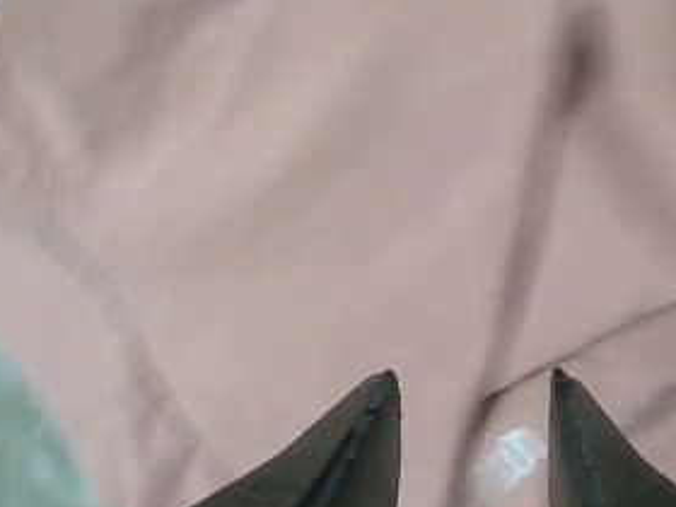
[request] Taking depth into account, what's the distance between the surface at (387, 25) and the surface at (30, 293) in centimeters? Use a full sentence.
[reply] As the crow flies, the surface at (387, 25) to the surface at (30, 293) is 19 cm.
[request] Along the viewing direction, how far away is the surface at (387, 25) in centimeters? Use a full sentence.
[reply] Judging by eye, the surface at (387, 25) is 24 cm from the camera.
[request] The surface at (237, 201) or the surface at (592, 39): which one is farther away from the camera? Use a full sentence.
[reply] Comparing the surface at (592, 39) and the surface at (237, 201), the more distant object is the surface at (237, 201).
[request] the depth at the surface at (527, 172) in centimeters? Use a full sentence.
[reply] From the viewpoint of this photo, the surface at (527, 172) is 23 cm away.
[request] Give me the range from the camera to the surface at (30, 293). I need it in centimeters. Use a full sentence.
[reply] The camera's distance to the surface at (30, 293) comes out to 37 cm.
